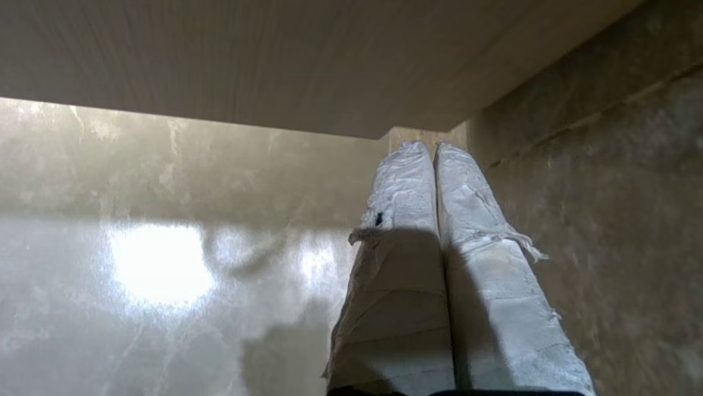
[request] Estimate the real-world distance between the spot at (622, 206) and the spot at (195, 363). Use a full sentence.
[reply] The straight-line distance between the spot at (622, 206) and the spot at (195, 363) is 440 mm.
[request] Say the depth of the spot at (204, 128). Use a full sentence.
[reply] The camera sees the spot at (204, 128) at a depth of 564 mm.
[request] Where along the depth axis is the spot at (622, 206), counting from the camera? Use a full sentence.
[reply] The z-distance from the camera to the spot at (622, 206) is 237 mm.
[request] What's the depth to the spot at (469, 131)? Use a full sentence.
[reply] The camera sees the spot at (469, 131) at a depth of 409 mm.
[request] Which is the more faraway one, the spot at (694, 310) or the spot at (195, 363)? Use a full sentence.
[reply] Comparing the spot at (694, 310) with the spot at (195, 363), the object at greater depth is the spot at (195, 363).
[request] I'm checking: the spot at (184, 287) further than 840 mm from the camera?
[reply] no
